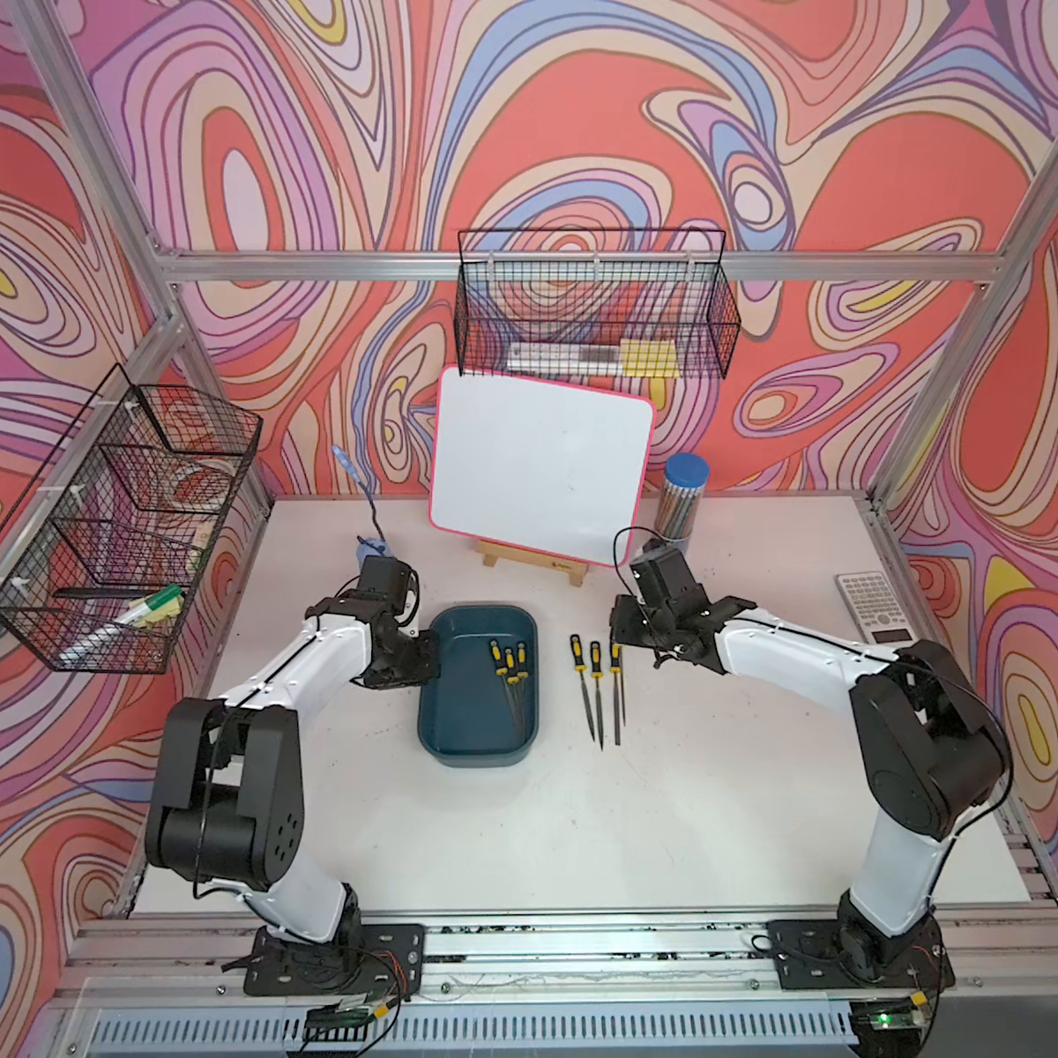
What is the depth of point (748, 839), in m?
0.832
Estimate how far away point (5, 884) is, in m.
0.674
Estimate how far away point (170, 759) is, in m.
0.466
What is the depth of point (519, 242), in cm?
91.6
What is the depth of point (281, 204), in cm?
86.6
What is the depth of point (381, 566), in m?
0.758
